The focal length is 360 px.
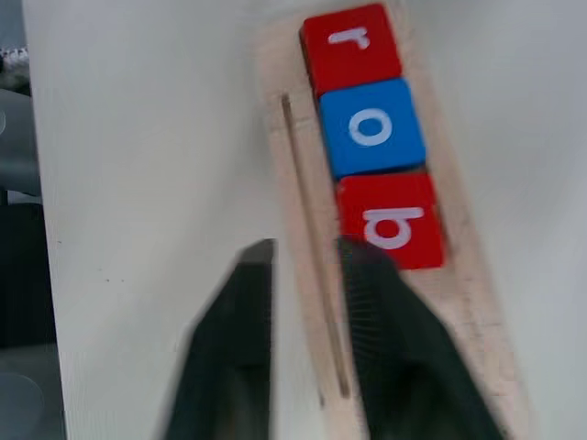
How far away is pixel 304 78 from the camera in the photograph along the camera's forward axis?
0.129 metres

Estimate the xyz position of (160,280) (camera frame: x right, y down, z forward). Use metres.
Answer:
(-0.049, 0.023, 0.137)

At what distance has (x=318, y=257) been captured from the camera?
0.117m

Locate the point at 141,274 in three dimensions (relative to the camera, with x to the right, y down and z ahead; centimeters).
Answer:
(-5.7, 2.1, 14.0)

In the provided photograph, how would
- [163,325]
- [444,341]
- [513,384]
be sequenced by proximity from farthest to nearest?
1. [163,325]
2. [513,384]
3. [444,341]

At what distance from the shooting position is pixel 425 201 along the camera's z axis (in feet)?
0.352

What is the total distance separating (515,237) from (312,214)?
6.9 centimetres

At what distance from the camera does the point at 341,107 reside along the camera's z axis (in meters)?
0.117

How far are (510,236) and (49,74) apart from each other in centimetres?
20.0

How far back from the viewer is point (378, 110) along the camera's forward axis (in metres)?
0.115

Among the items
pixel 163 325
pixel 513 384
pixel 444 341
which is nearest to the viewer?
pixel 444 341

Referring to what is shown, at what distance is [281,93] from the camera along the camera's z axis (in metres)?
0.130

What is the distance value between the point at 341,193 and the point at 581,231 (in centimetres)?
8.1

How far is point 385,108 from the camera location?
0.115 m

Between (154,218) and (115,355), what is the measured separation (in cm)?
5.3

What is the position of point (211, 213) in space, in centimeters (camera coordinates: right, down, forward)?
(-2.9, -0.2, 13.7)

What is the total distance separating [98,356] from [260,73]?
0.402 ft

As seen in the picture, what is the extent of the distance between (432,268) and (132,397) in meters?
0.115

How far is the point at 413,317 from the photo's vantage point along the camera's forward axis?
0.217ft

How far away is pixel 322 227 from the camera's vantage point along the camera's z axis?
0.389ft

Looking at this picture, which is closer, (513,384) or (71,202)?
(513,384)

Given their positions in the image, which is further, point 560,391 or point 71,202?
point 71,202
